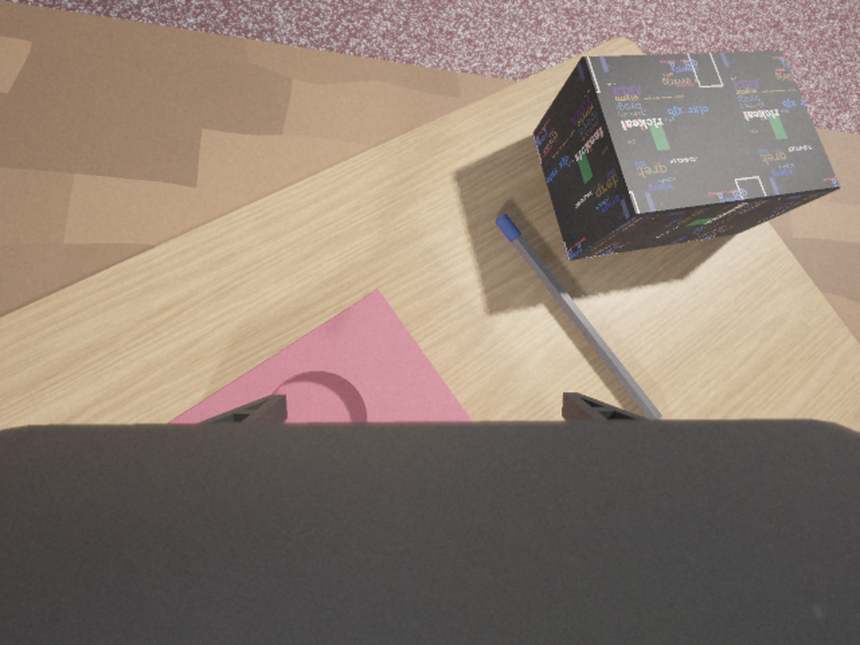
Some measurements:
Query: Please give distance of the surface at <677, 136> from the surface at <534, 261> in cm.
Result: 8.2 cm.
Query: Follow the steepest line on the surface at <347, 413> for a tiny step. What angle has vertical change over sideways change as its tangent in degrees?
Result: 0 deg.
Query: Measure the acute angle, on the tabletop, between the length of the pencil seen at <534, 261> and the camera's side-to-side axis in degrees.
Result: 53 deg.
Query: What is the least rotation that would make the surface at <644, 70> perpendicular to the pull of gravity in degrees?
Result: 0 deg.
